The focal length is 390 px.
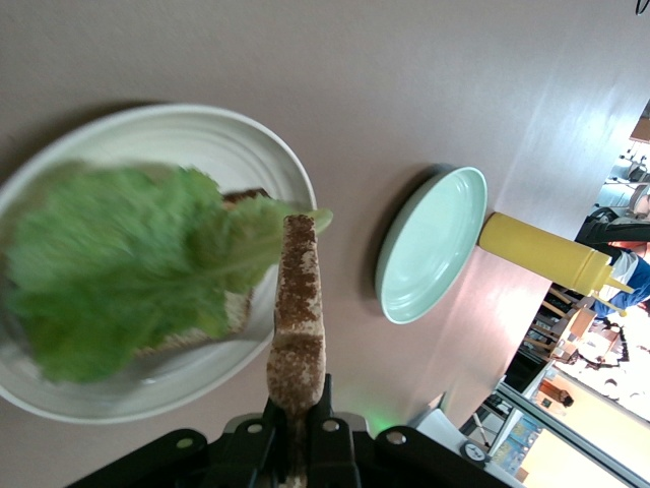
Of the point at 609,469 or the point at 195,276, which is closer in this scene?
the point at 195,276

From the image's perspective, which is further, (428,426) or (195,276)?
(428,426)

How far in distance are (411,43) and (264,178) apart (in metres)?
0.171

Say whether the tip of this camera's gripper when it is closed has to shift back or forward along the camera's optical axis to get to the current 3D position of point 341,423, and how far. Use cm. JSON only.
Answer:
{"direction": "back", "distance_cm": 4.6}

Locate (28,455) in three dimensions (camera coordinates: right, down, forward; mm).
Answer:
(-182, 126, 238)

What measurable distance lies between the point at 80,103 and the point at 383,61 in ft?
0.700

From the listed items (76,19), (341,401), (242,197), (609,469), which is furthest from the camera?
(609,469)

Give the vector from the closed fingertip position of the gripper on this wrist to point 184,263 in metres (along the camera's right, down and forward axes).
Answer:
(-0.069, -0.054, 0.053)

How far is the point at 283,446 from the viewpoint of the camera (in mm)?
126

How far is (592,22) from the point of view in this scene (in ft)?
1.822

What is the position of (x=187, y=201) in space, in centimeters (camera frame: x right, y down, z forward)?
(-7.4, -2.5, 20.7)

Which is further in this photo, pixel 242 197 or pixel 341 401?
pixel 341 401

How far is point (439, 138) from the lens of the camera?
40.7 centimetres

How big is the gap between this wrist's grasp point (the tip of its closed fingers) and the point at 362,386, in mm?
407

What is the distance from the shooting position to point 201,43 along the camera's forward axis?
0.673 ft

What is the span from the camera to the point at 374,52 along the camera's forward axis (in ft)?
0.959

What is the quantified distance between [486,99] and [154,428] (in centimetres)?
46.0

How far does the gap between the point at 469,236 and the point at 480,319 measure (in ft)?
1.255

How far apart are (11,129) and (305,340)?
15.5 cm

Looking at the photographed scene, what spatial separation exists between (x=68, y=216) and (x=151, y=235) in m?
0.037

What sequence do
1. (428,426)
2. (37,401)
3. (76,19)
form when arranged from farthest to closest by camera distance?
1. (428,426)
2. (37,401)
3. (76,19)

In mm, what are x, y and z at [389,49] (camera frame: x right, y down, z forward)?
(47, -154, 302)

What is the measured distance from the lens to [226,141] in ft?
0.749

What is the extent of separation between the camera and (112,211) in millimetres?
186

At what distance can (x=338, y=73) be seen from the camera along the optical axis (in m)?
0.277

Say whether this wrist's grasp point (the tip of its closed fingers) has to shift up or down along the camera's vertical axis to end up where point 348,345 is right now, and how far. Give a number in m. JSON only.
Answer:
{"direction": "down", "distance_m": 0.052}

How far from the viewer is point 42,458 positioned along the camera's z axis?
0.245m
